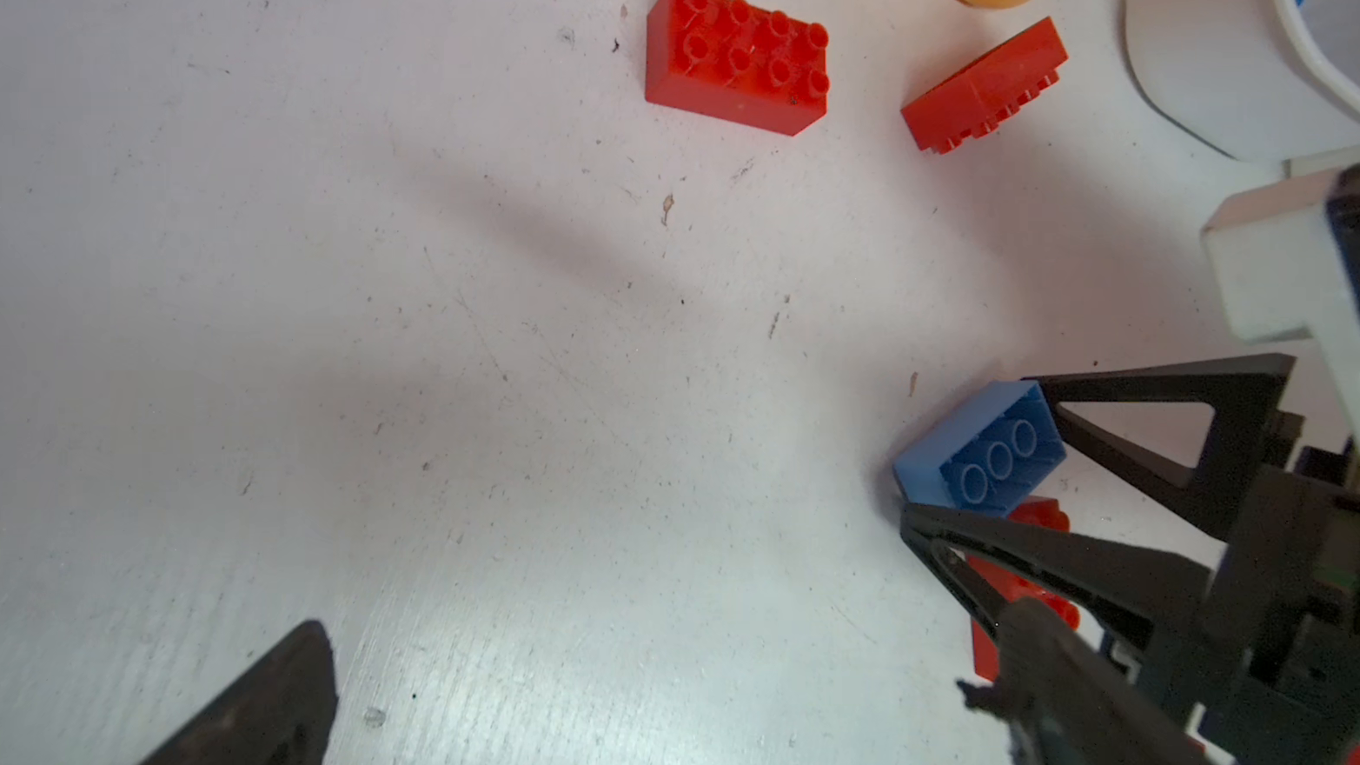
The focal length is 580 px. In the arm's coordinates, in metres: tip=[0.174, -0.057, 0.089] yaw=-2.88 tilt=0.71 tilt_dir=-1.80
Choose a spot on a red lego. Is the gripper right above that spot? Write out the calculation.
Red lego: at (735, 62)
Going straight down, the gripper lands at: (501, 554)
Gap right in the image ≈ 0.072 m
Gap up in the image ≈ 0.148 m
Image right, in the arm's axes = (cos(yaw), sin(yaw)) = (cos(-2.88), sin(-2.88)) = (-0.966, -0.259)
Image up, in the arm's axes = (-sin(yaw), cos(yaw)) = (0.259, -0.966)
Move = gap right × image right + gap up × image up = 0.072 × (-0.966, -0.259) + 0.148 × (0.259, -0.966) = (-0.031, -0.162) m
Target = tip + move = (0.174, -0.057) + (-0.031, -0.162) = (0.143, -0.219) m
Length of the move = √((-0.031)² + (-0.162)²) = 0.165 m
Lined up (within 0.02 m)? 0.165 ≥ 0.02, so no
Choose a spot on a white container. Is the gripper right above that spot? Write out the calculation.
White container: at (1285, 80)
Going straight down, the gripper lands at: (501, 554)
Gap right in the image ≈ 0.344 m
Gap up in the image ≈ 0.177 m
Image right, in the arm's axes = (cos(yaw), sin(yaw)) = (cos(-2.88), sin(-2.88)) = (-0.966, -0.259)
Image up, in the arm's axes = (-sin(yaw), cos(yaw)) = (0.259, -0.966)
Move = gap right × image right + gap up × image up = 0.344 × (-0.966, -0.259) + 0.177 × (0.259, -0.966) = (-0.286, -0.260) m
Target = tip + move = (0.174, -0.057) + (-0.286, -0.260) = (-0.112, -0.317) m
Length of the move = √((-0.286)² + (-0.260)²) = 0.387 m
Lined up (within 0.02 m)? 0.387 ≥ 0.02, so no
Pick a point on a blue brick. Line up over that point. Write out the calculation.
Blue brick: at (990, 449)
Going straight down, the gripper lands at: (501, 554)
Gap right in the image ≈ 0.174 m
Gap up in the image ≈ 0.025 m
Image right, in the arm's axes = (cos(yaw), sin(yaw)) = (cos(-2.88), sin(-2.88)) = (-0.966, -0.259)
Image up, in the arm's axes = (-sin(yaw), cos(yaw)) = (0.259, -0.966)
Move = gap right × image right + gap up × image up = 0.174 × (-0.966, -0.259) + 0.025 × (0.259, -0.966) = (-0.162, -0.069) m
Target = tip + move = (0.174, -0.057) + (-0.162, -0.069) = (0.012, -0.126) m
Length of the move = √((-0.162)² + (-0.069)²) = 0.176 m
Lined up to begin with (within 0.02 m)? 0.176 ≥ 0.02, so no
